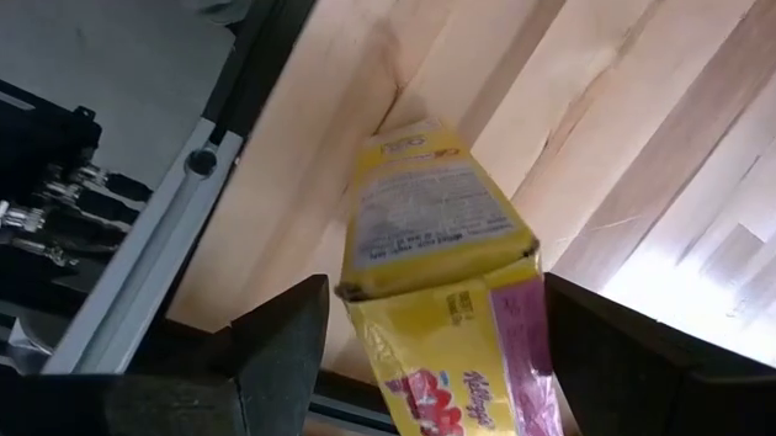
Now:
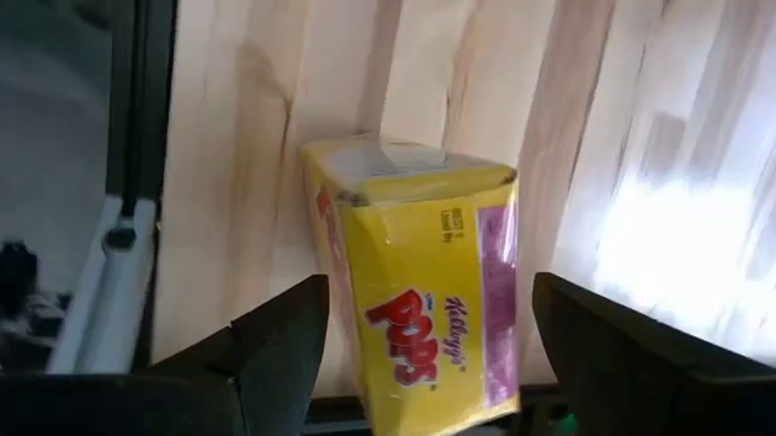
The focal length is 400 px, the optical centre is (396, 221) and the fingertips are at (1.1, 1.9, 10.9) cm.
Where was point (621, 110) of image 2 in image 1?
[705, 209]
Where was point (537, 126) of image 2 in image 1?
[619, 196]
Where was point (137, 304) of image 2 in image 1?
[197, 229]
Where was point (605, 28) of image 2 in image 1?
[729, 124]
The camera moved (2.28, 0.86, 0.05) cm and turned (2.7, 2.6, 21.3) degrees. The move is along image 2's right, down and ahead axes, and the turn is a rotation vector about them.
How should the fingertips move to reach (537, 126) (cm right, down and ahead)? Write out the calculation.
Same point in image 1: (619, 196)
Lens distortion: small
Corrected for the turn = (619, 196) rotated by (-2.7, -2.6, -21.3) degrees = (575, 141)
Shift in x = 575 - 537 = 38 px
Pixels from centre = 575 - 396 = 179 px
Depth = (focal length * move right - pixels from centre * move ahead) / shift = (400 * 2.28 - 179 * 0.05) / 38 = (912 - 8.95) / 38 = 903.05 / 38 = 23.8 cm
Right of the camera = (x - centre x) * depth / focal length = (537 - 396) * 23.8 / 400 = 8.4 cm
Down from the camera = (y - centre y) * depth / focal length = (126 - 221) * 23.8 / 400 = -5.7 cm
From the fingertips = (right, down, depth) - fingertips = (8.4, -5.7, 23.8) - (1.1, 1.9, 10.9) = (7.3, -7.6, 12.9) cm
Between the fingers? no
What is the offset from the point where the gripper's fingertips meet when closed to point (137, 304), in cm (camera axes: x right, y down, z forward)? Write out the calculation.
Same point in image 1: (197, 229)
Lens distortion: small
Corrected for the turn = (197, 229) rotated by (-2.7, -2.6, -21.3) degrees = (194, 325)
Shift in x = 194 - 137 = 57 px
Pixels from centre = 194 - 396 = -202 px
Depth = (focal length * move right - pixels from centre * move ahead) / shift = (400 * 2.28 - (-202) * 0.05) / 57 = (912 - (-10.1)) / 57 = 922.1 / 57 = 16.2 cm
Right of the camera = (x - centre x) * depth / focal length = (137 - 396) * 16.2 / 400 = -10.5 cm
Down from the camera = (y - centre y) * depth / focal length = (304 - 221) * 16.2 / 400 = 3.4 cm
From the fingertips = (right, down, depth) - fingertips = (-10.5, 3.4, 16.2) - (1.1, 1.9, 10.9) = (-11.6, 1.5, 5.3) cm
Between the fingers? no
